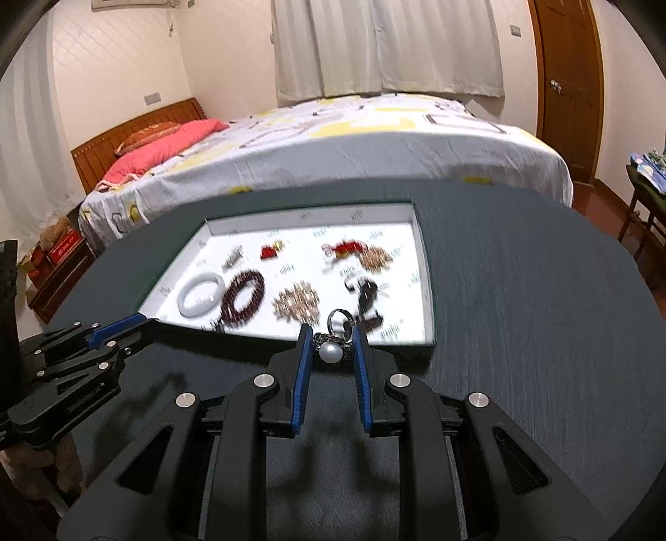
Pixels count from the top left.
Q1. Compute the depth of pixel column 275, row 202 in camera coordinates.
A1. About 50.5 centimetres.

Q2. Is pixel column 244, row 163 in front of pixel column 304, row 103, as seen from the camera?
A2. yep

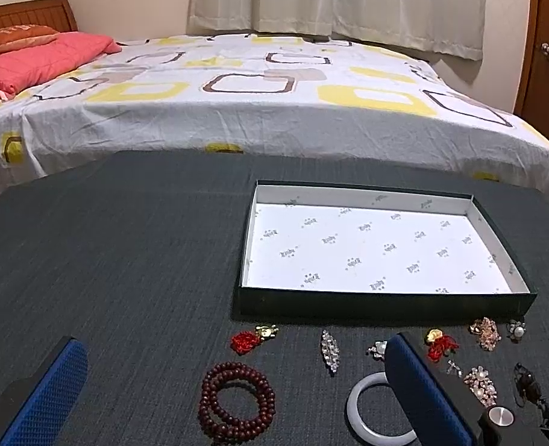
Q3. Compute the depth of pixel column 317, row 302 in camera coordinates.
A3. About 33.4 centimetres.

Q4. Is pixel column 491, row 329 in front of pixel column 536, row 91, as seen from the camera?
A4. yep

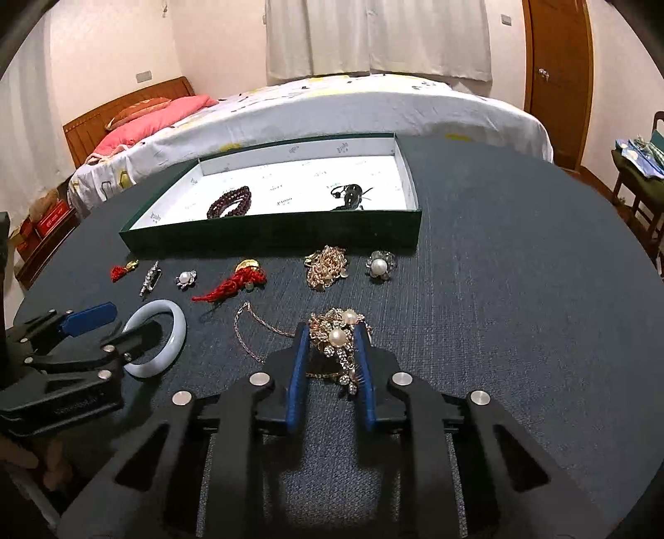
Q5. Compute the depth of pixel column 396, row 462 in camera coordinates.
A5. About 9.3 centimetres.

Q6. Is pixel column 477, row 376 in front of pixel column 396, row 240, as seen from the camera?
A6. yep

